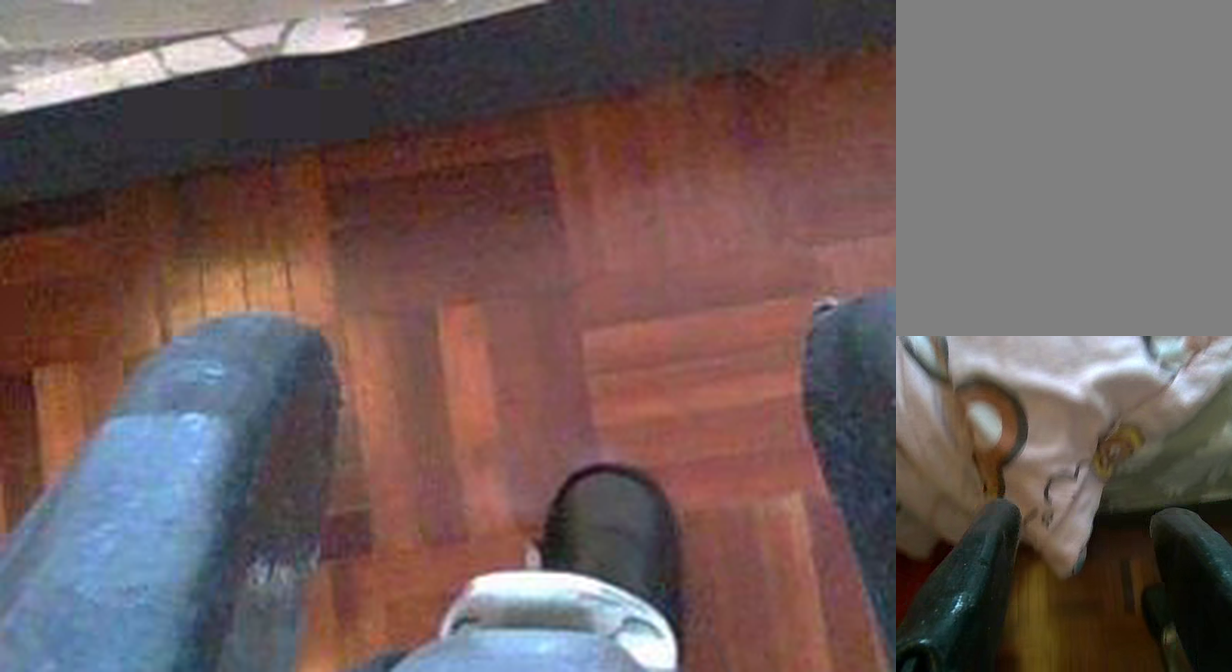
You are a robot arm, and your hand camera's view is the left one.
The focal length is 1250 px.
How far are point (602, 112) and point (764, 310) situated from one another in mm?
144

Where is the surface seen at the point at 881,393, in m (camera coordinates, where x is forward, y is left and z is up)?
(0.087, -0.031, -0.004)

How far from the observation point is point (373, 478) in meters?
0.71

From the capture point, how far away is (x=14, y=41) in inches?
17.29

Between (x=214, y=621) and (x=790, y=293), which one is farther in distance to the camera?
(x=790, y=293)

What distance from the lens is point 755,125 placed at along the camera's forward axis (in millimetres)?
671

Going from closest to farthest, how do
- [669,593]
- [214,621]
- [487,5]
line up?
[214,621] → [487,5] → [669,593]

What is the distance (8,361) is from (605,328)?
356mm

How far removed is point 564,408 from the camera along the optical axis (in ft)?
2.28

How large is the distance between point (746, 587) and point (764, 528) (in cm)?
3.4

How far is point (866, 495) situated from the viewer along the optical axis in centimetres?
9.2

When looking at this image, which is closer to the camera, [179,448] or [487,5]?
[179,448]

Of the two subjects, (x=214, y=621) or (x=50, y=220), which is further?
(x=50, y=220)

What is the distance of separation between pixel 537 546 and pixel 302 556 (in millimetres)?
603

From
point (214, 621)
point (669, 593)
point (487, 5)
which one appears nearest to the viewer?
point (214, 621)

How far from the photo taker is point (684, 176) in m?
0.68

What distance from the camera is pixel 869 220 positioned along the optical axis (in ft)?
2.17

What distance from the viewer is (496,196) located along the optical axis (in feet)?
2.29

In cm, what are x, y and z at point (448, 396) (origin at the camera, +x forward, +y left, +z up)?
(70.6, -0.1, -3.4)

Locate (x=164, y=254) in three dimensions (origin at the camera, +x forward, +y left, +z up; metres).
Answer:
(0.737, 0.165, 0.049)

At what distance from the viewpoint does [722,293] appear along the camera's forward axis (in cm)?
67.7

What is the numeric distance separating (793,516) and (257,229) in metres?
0.35

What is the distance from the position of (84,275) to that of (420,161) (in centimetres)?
21.2
